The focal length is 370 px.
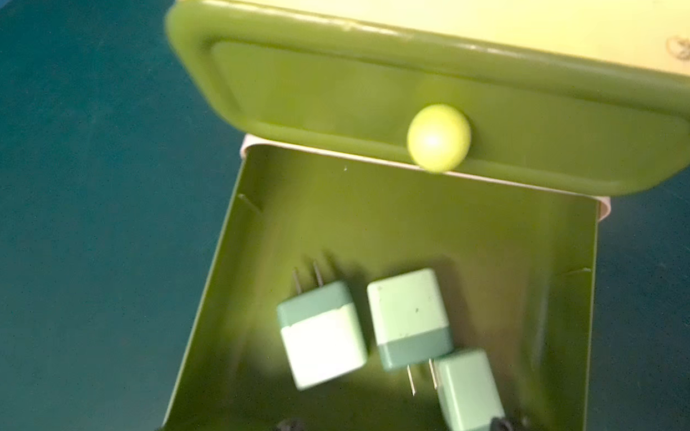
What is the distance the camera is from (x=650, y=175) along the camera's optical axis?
5.26 inches

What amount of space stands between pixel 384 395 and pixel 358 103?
185mm

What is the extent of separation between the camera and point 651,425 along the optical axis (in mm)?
252

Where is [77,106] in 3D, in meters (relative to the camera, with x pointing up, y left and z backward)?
(0.095, 0.254, -0.400)

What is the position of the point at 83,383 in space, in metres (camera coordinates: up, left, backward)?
(-0.119, 0.194, -0.296)

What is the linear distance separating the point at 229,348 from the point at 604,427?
28.1cm

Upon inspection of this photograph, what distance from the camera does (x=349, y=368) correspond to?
0.202 meters

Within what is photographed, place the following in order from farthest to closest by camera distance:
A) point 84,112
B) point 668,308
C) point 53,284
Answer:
1. point 84,112
2. point 53,284
3. point 668,308

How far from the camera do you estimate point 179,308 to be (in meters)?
0.314

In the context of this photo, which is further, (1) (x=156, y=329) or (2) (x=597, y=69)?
(1) (x=156, y=329)

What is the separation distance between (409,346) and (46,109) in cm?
40.8

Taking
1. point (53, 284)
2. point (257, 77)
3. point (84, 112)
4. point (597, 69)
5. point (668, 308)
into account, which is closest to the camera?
point (597, 69)

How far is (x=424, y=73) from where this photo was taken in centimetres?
12.2

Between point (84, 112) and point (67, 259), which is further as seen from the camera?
point (84, 112)

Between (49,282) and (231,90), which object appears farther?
(49,282)

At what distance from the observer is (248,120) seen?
163 millimetres

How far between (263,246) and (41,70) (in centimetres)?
32.4

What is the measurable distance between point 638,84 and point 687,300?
297 millimetres

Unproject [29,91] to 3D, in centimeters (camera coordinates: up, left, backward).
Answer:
(11.0, 30.3, -41.0)

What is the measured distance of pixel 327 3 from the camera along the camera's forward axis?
0.388 feet

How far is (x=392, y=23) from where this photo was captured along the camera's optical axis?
0.375ft

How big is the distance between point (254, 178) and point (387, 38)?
5.47 inches

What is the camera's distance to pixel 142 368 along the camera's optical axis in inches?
11.69
